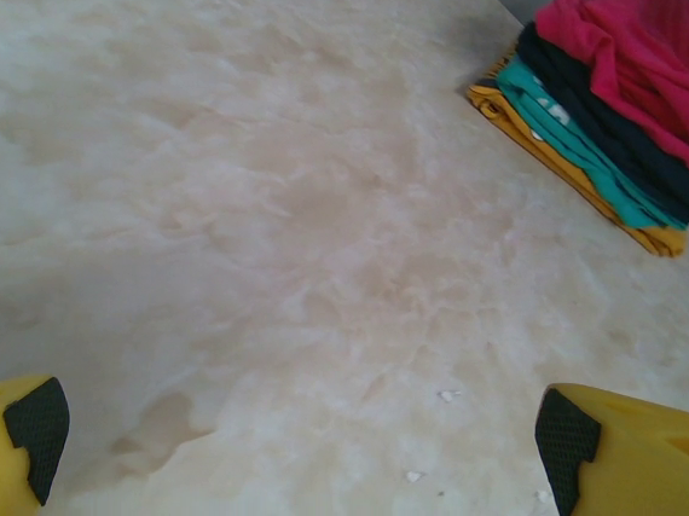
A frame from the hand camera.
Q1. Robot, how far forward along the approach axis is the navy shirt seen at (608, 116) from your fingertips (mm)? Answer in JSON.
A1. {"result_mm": 331}

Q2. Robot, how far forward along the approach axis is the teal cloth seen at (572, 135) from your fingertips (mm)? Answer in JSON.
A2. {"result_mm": 346}

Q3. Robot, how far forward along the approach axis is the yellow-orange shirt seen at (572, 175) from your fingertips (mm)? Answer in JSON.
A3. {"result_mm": 337}

